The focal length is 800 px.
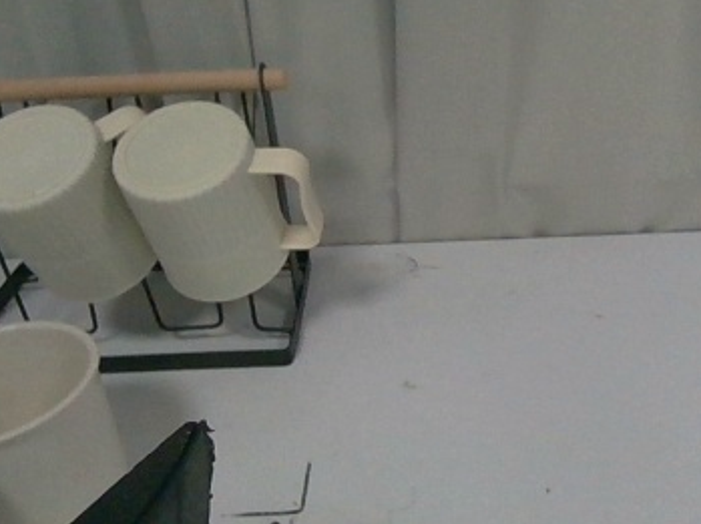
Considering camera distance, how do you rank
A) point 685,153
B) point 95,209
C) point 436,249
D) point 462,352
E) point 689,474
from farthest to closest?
1. point 436,249
2. point 685,153
3. point 462,352
4. point 95,209
5. point 689,474

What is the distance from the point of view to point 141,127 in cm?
45.9

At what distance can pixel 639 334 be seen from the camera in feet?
1.736

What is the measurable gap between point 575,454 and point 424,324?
153 millimetres

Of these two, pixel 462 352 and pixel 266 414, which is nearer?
pixel 266 414

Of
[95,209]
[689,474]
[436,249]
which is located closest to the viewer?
[689,474]

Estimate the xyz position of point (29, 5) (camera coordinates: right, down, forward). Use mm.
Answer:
(-201, -163, 524)

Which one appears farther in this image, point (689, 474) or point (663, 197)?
point (663, 197)

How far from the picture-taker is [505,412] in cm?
47.8

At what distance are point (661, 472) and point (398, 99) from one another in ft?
0.982

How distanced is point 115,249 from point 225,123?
102mm

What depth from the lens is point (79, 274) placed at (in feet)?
1.598

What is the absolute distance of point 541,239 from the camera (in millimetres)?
642

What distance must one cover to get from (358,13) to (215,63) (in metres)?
0.103

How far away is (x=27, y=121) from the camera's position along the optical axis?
46.8cm

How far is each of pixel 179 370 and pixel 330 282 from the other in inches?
5.26

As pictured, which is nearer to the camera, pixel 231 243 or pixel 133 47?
pixel 231 243

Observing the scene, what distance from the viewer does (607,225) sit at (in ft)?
2.080

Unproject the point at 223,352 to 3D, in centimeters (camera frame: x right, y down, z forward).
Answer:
(-8.0, 5.8, 52.9)

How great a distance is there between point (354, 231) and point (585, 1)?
0.827ft

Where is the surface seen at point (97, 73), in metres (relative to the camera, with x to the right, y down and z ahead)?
(-0.171, -0.129, 0.563)

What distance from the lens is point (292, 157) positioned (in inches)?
17.62

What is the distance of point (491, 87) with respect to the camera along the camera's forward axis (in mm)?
550
